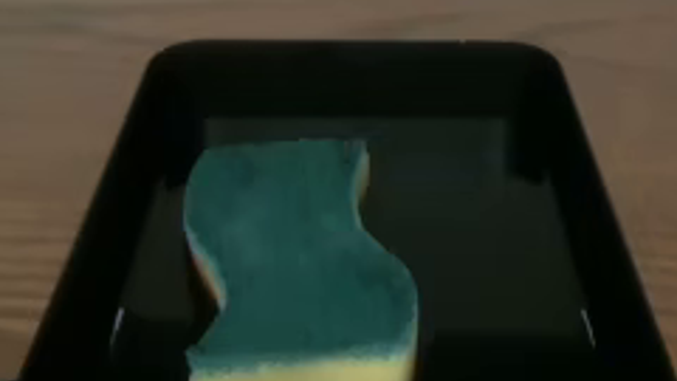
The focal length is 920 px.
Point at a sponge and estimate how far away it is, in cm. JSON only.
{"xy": [306, 348], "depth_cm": 28.2}
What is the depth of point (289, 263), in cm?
31.5
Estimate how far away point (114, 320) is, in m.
0.325
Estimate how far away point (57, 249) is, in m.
0.364
